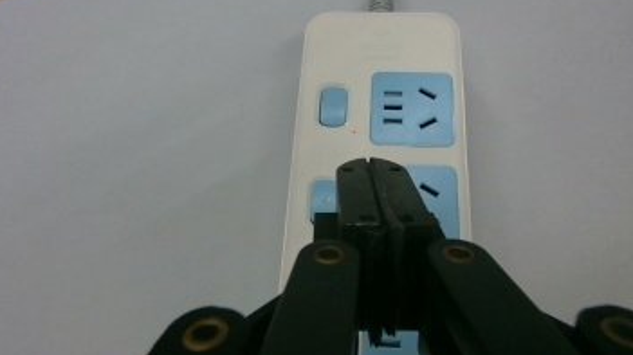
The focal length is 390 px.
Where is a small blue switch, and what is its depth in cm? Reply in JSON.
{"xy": [332, 105], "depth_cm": 16.7}
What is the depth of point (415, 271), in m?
0.08
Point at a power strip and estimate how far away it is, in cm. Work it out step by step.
Pixel: (381, 100)
Opposite edges: (294, 150), (466, 150)
Span in the image = 466 - 294 = 172 px
True span ~ 6.9 cm
Distance from the camera = focal length * true span / span in the image = 390 * 6.9 / 172 = 15.6 cm
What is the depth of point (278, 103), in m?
0.20
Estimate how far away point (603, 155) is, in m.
0.18
